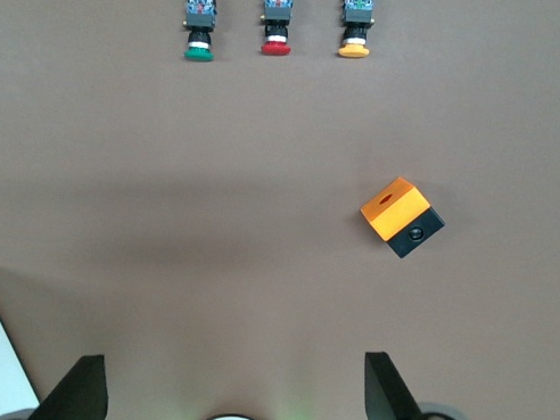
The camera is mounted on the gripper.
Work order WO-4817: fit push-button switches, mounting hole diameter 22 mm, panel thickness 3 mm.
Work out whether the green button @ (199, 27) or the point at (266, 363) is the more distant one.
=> point at (266, 363)
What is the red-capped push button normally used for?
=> It is normally pressed to operate an electrical circuit, often to stop a machine.
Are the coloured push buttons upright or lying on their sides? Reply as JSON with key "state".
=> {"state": "lying on their sides"}
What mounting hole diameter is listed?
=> 22 mm
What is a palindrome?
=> A palindrome is a word or phrase that reads the same forwards and backwards.
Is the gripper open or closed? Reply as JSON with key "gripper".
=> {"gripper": "open"}
